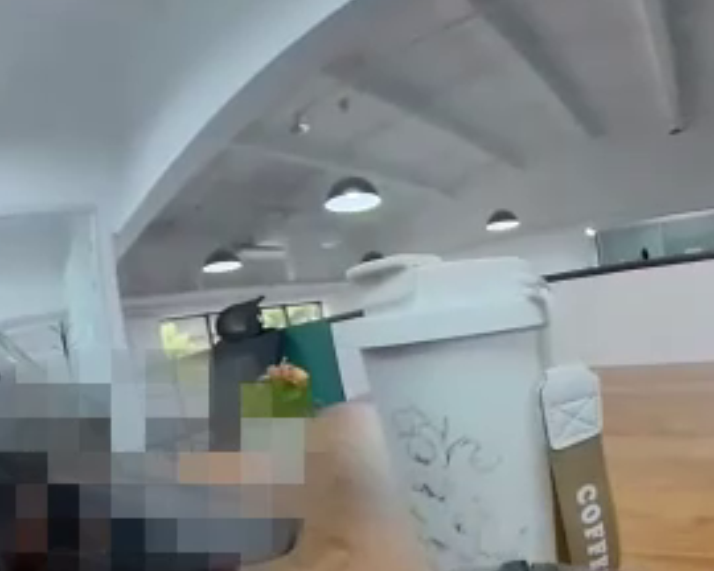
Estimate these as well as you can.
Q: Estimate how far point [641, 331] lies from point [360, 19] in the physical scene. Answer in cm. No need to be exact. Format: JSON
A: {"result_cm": 164}
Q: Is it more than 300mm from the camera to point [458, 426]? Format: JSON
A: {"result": false}
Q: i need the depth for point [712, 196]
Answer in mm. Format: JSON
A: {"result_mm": 4092}
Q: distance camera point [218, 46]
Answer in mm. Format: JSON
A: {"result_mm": 2270}
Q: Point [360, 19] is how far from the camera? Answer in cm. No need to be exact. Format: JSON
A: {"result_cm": 163}
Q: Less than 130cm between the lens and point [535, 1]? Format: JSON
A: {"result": false}
